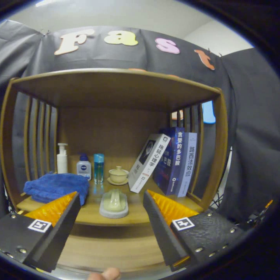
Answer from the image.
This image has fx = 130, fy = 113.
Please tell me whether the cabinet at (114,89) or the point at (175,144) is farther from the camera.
The point at (175,144) is farther.
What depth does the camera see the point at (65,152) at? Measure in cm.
About 44.9 cm.
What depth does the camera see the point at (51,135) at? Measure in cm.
The depth is 45.4 cm.
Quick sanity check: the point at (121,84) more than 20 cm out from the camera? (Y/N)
Y.
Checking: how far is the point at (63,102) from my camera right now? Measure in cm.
41.1 cm.
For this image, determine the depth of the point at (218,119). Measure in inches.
Looks like 11.6 in.
